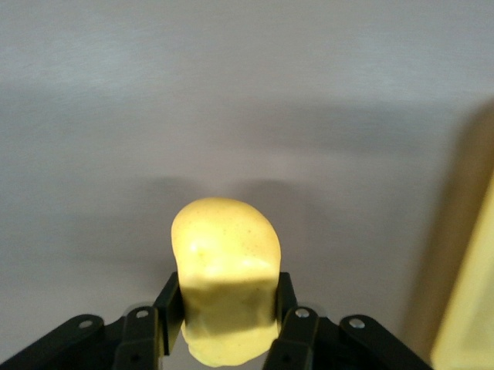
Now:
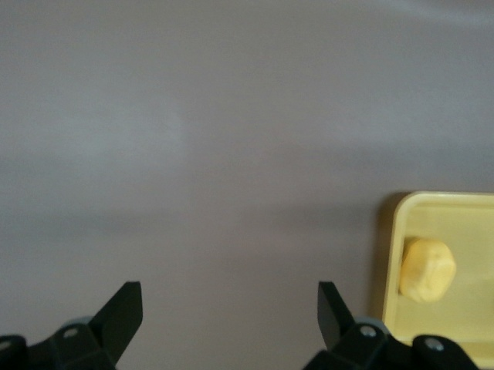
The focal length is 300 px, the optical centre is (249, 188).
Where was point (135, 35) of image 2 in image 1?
out of view
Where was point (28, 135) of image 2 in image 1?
out of view
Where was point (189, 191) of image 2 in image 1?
[35, 55]
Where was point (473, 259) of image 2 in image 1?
out of view
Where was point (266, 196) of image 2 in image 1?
[218, 80]
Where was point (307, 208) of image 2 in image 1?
[309, 116]
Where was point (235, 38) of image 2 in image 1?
out of view
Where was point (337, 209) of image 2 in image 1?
[375, 123]
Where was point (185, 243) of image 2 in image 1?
[39, 177]
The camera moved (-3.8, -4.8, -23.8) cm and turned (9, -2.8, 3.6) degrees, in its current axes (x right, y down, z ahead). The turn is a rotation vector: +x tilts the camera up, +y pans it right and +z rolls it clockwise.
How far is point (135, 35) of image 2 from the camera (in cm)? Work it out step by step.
Same point in image 1: out of view, so can't triangulate
Depth by eye: about 40.4 cm
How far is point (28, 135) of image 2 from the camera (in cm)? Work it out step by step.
Same point in image 1: out of view, so can't triangulate
Depth by eye: about 42.4 cm
